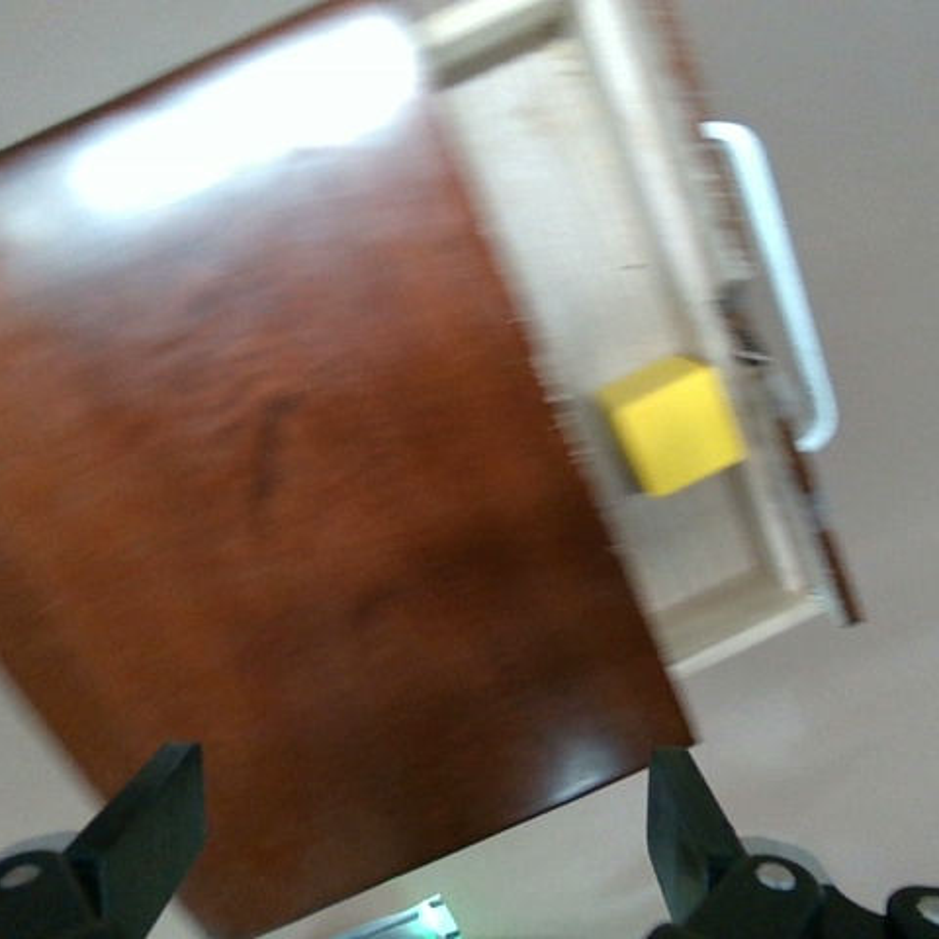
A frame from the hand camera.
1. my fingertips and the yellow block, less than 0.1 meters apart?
No
